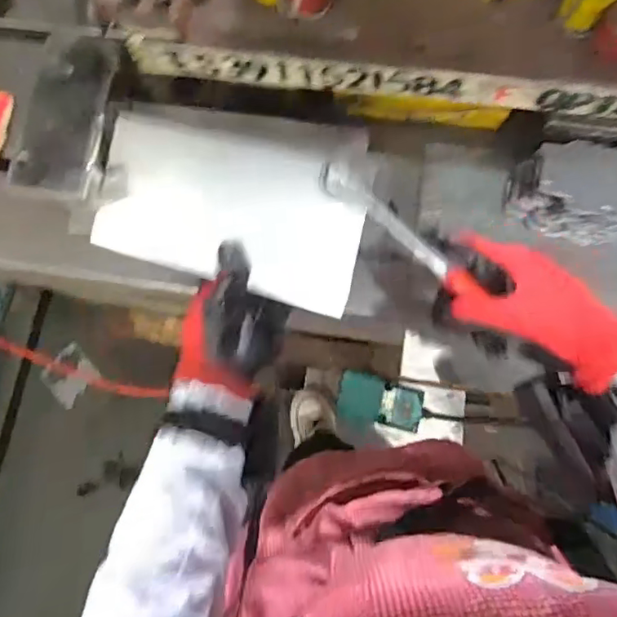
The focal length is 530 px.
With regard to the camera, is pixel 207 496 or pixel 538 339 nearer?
pixel 538 339

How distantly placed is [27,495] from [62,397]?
0.26 metres

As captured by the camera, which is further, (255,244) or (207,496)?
(255,244)

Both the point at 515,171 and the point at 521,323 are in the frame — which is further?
the point at 515,171

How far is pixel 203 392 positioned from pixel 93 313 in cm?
133.9

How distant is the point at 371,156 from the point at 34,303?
128.3 centimetres

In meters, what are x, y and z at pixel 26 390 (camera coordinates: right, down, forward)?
(-0.789, 0.207, 1.587)

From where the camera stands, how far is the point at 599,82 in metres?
0.46

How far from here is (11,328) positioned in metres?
1.49

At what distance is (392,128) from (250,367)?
312mm

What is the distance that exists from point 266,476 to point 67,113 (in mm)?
370

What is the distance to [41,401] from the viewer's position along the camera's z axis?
63.40 inches

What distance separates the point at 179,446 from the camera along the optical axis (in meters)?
0.42

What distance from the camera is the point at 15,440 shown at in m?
1.57

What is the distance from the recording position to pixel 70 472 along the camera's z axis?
1650 mm

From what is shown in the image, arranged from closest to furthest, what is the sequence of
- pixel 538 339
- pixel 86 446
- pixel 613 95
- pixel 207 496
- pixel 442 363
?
1. pixel 538 339
2. pixel 207 496
3. pixel 613 95
4. pixel 442 363
5. pixel 86 446

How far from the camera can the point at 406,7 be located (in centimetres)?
48.4

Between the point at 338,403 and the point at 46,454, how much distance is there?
88.4 centimetres

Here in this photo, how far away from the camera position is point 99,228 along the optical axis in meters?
0.50

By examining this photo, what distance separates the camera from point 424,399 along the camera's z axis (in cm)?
132.0

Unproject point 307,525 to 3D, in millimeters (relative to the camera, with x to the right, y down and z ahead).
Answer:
(0, 182, 517)

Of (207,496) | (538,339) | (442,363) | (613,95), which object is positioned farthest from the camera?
(442,363)

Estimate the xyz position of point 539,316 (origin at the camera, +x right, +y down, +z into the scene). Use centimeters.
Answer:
(15.6, 0.2, 36.1)
